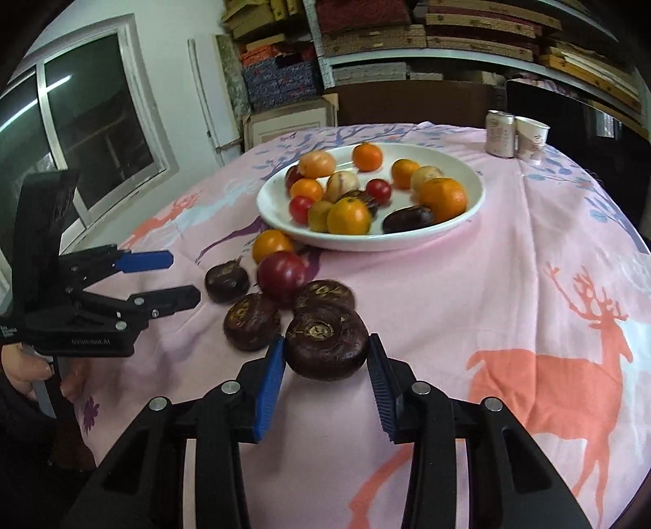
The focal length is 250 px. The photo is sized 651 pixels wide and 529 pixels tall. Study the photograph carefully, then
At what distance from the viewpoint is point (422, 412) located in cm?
6.6

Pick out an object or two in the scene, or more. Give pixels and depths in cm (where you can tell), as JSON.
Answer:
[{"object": "pink deer-printed tablecloth", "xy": [529, 265], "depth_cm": 16.2}, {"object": "dark water chestnut", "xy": [325, 346]}]

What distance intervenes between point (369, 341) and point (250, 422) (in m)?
0.069

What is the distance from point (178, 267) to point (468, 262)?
0.303 meters

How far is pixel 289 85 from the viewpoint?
1193mm

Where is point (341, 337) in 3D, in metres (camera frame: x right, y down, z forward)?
(0.006, 0.027, 0.111)

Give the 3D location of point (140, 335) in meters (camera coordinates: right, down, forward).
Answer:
(-0.179, 0.055, 0.186)

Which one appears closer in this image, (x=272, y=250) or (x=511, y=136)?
(x=272, y=250)

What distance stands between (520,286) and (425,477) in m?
0.172

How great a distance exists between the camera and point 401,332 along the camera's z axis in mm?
151

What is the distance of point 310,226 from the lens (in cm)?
22.6

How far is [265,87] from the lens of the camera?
124.8 cm

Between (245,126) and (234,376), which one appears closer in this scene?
(234,376)

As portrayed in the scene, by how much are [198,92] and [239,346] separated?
5.308 ft

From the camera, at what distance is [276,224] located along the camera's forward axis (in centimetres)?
20.9

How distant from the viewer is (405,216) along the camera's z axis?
181 millimetres

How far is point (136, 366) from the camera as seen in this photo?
0.517ft

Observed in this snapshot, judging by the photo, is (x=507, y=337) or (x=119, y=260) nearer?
(x=507, y=337)
